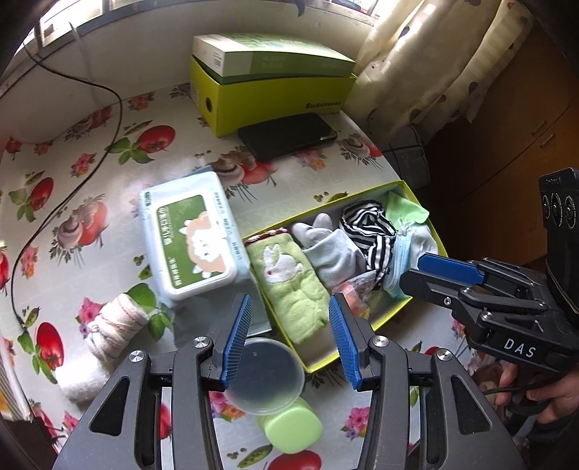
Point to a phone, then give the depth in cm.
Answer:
(288, 136), 33.0 cm

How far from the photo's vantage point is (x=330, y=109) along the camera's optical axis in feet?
1.271

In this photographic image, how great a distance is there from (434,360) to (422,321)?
0.896 feet

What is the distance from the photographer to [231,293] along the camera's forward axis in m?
0.181

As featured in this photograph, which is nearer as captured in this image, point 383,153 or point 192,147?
point 192,147

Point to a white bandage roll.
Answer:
(112, 325)

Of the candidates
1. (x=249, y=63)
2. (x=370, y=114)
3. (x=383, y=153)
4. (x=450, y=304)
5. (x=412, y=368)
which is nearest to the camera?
(x=412, y=368)

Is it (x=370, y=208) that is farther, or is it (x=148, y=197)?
(x=370, y=208)

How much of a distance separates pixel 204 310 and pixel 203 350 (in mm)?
111

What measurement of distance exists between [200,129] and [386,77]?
371 millimetres

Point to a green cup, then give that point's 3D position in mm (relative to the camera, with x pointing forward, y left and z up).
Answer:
(295, 430), at (142, -6, -164)

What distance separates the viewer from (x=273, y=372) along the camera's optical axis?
0.541ft

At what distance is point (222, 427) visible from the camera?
173mm

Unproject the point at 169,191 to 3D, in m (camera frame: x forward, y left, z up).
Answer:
(0.194, 0.117, 0.051)

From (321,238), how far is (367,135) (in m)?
0.406

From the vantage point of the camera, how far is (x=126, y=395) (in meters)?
0.048

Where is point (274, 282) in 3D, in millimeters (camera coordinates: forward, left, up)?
(204, 13, -37)

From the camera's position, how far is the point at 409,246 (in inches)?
10.32

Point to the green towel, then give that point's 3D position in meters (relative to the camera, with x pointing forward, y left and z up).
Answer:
(290, 286), at (0.209, -0.002, -0.041)

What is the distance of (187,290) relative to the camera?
161 mm

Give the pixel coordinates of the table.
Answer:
[65,188]

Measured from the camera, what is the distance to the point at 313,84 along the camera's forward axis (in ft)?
0.983

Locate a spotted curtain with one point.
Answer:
(427, 65)
